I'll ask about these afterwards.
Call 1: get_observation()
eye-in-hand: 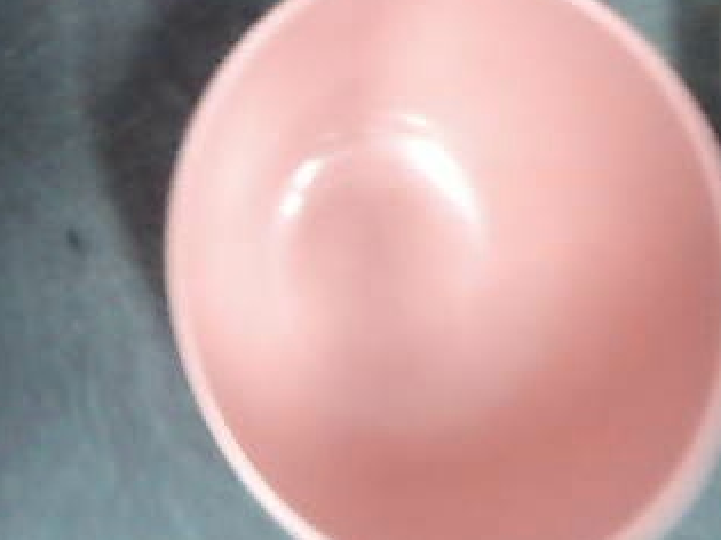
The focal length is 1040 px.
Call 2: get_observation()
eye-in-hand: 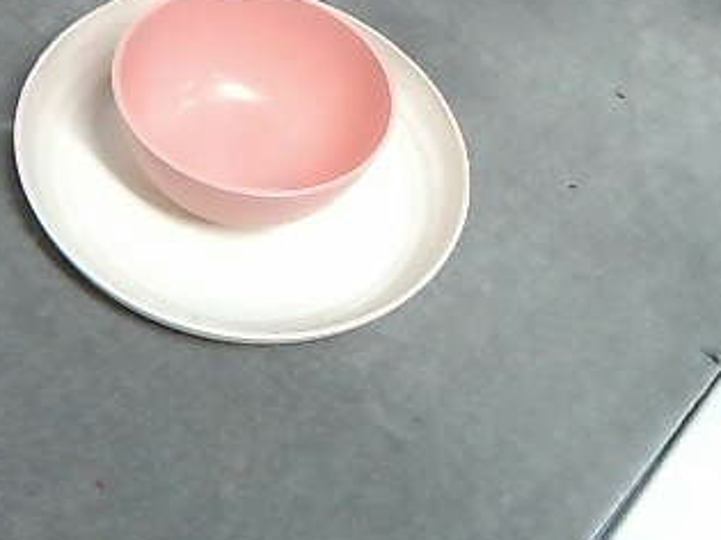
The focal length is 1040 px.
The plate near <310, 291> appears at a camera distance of 44.6 cm.
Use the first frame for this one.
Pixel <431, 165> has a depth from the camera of 24.6 cm.
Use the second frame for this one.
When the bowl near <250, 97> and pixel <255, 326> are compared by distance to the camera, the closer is pixel <255, 326>.
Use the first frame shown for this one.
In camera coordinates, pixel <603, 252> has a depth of 23.6 cm.
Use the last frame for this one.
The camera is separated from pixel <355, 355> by 44.2 cm.
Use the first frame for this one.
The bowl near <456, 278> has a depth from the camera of 24.7 cm.
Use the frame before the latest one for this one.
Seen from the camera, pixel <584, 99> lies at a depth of 22.6 cm.
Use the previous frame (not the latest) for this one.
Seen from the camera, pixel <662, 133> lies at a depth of 22.2 cm.
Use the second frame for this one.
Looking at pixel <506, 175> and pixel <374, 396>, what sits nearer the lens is pixel <374, 396>.
